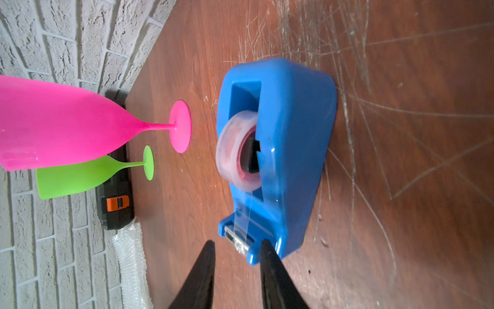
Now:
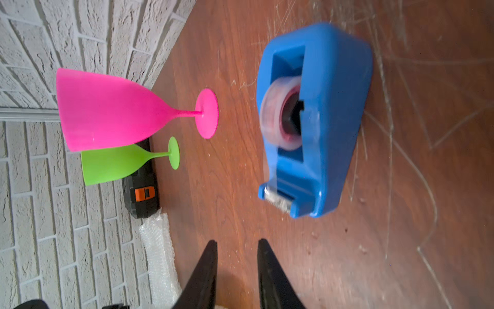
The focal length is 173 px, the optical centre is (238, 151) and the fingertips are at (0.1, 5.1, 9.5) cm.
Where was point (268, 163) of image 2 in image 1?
[232, 194]
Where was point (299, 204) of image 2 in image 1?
[256, 250]
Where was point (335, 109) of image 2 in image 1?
[292, 153]
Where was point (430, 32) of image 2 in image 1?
[391, 76]
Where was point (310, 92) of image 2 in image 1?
[266, 133]
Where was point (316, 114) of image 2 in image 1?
[272, 157]
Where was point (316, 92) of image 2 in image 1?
[271, 135]
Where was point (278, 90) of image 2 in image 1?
[238, 126]
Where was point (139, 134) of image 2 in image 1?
[97, 151]
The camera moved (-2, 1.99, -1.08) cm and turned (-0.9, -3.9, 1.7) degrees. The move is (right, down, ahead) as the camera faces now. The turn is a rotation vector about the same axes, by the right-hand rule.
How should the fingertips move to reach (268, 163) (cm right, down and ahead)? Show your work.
Same point in image 1: (232, 194)
Lens distortion: small, but non-square pixels can throw off triangulation
Depth by eye ≈ 14.6 cm
Right of the camera = (x − centre x) × depth ÷ focal length = (268 − 238) × 14.6 ÷ 173 = 2.5 cm
Down from the camera = (y − centre y) × depth ÷ focal length = (163 − 151) × 14.6 ÷ 173 = 1.0 cm
Offset = (right, down, depth) − fingertips = (2.5, 1.0, 14.6) − (0.1, 5.1, 9.5) = (2.4, -4.1, 5.1) cm
Would closing now pinch that exact spot? no
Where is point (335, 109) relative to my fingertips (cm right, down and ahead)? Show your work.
Same point in image 1: (292, 153)
Lens distortion: small
Corrected for the turn = (292, 153) rotated by (0.9, 3.9, -1.7) degrees = (305, 148)
Disparity in y = 148 − 109 = 39 px
Pixels from centre = 148 − 151 = -3 px
Depth = (focal length × move down − pixels from centre × move ahead) ÷ disparity = (173 × 1.99 − (-3) × (-1.08)) ÷ 39 = (344.27 − 3.24) ÷ 39 = 341.03 ÷ 39 = 8.7 cm
Right of the camera = (x − centre x) × depth ÷ focal length = (335 − 238) × 8.7 ÷ 173 = 4.9 cm
Down from the camera = (y − centre y) × depth ÷ focal length = (109 − 151) × 8.7 ÷ 173 = -2.1 cm
Offset = (right, down, depth) − fingertips = (4.9, -2.1, 8.7) − (0.1, 5.1, 9.5) = (4.8, -7.2, -0.8) cm
Would closing now pinch that exact spot? no
